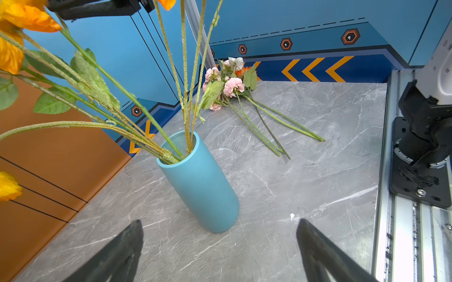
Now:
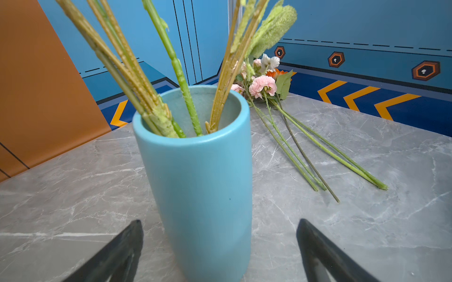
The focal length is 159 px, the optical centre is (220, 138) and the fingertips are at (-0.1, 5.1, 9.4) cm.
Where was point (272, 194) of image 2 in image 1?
[251, 167]
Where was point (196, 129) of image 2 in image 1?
[182, 154]
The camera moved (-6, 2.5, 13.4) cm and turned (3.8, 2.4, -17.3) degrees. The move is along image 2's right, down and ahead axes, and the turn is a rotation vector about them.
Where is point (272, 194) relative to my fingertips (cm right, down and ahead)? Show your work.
In image 1: (251, 167)
Lens distortion: small
Without the rotation = (251, 167) rotated by (-3.8, -2.4, 17.3) degrees = (233, 185)
Shift in x = 233 - 272 = -39 px
Pixels from centre = 233 - 220 = 13 px
Depth = (focal length · move right - pixels from centre · move ahead) / shift = (159 · (-6) - 13 · 13.4) / (-39) = (-954 - 174.2) / (-39) = -1128.2 / (-39) = 28.9 cm
Right of the camera ≈ 9.6 cm
Down from the camera ≈ 9.7 cm
From the fingertips = (right, down, depth) - fingertips = (9.6, 9.7, 28.9) - (-0.1, 5.1, 9.4) = (9.7, 4.6, 19.5) cm
Between the fingers? no
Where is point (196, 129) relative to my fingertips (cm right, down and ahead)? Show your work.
In image 1: (182, 154)
Lens distortion: small
Without the rotation = (182, 154) rotated by (-3.8, -2.4, 17.3) degrees = (170, 152)
Shift in x = 170 - 196 = -26 px
Pixels from centre = 170 - 220 = -50 px
Depth = (focal length · move right - pixels from centre · move ahead) / shift = (159 · (-6) - (-50) · 13.4) / (-26) = (-954 - (-670)) / (-26) = -284 / (-26) = 10.9 cm
Right of the camera = (x - centre x) · depth / focal length = (196 - 220) · 10.9 / 159 = -1.6 cm
Down from the camera = (y - centre y) · depth / focal length = (129 - 138) · 10.9 / 159 = -0.6 cm
From the fingertips = (right, down, depth) - fingertips = (-1.6, -0.6, 10.9) - (-0.1, 5.1, 9.4) = (-1.5, -5.7, 1.5) cm
Between the fingers? no
